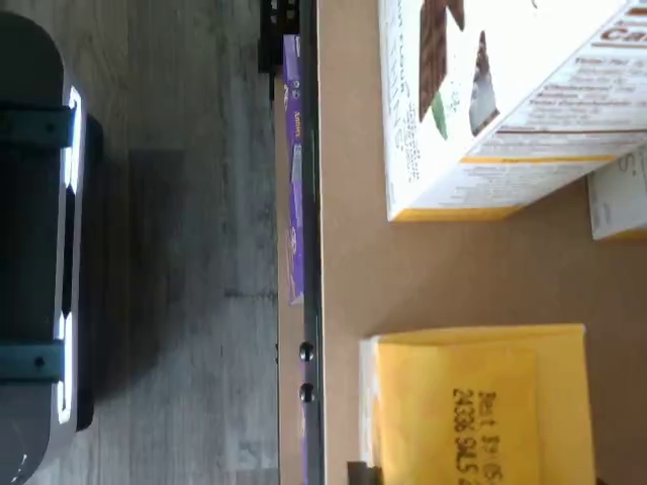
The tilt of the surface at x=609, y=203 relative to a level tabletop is 88°.
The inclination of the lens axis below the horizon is 79°.
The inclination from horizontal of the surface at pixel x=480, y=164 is 89°.
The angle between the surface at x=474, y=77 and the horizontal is 89°.
